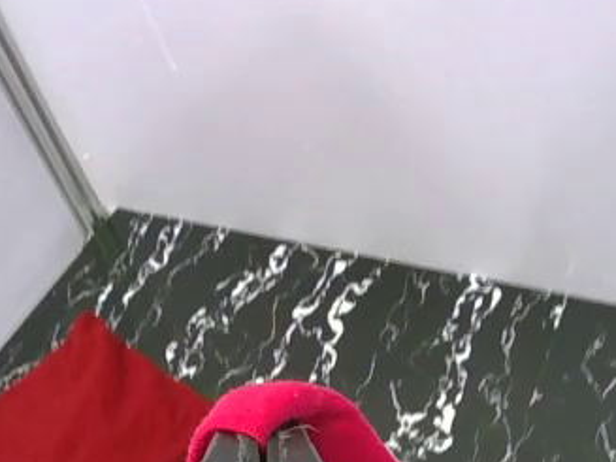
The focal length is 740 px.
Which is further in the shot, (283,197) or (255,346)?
(283,197)

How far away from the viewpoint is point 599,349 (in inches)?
27.80

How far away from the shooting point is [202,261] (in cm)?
90.3

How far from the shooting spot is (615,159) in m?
0.63

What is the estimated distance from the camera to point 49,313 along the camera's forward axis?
886 mm

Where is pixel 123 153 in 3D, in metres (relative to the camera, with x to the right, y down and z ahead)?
(-0.229, -0.094, 0.922)

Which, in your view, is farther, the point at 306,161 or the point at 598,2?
the point at 306,161

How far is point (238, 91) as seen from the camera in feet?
2.50

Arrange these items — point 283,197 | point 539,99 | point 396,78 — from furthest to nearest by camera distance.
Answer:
point 283,197 > point 396,78 > point 539,99

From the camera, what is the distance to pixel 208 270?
2.916 feet

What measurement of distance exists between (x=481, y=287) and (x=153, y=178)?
42.1 cm

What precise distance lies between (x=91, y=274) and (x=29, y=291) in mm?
86

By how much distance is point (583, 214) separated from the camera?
0.68 metres

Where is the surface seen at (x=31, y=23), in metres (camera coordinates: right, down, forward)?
(-0.303, -0.225, 0.822)

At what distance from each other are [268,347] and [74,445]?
22.4 cm

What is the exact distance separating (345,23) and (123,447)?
43.6cm

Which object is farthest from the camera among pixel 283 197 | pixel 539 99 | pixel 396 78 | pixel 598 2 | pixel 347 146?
pixel 283 197

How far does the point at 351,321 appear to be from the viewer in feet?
2.59

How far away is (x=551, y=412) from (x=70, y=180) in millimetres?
660

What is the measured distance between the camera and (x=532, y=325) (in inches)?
29.19

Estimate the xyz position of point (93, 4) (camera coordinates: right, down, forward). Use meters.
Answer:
(-0.217, -0.225, 0.763)

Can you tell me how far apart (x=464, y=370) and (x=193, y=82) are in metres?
0.40

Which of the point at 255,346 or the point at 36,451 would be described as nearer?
the point at 36,451
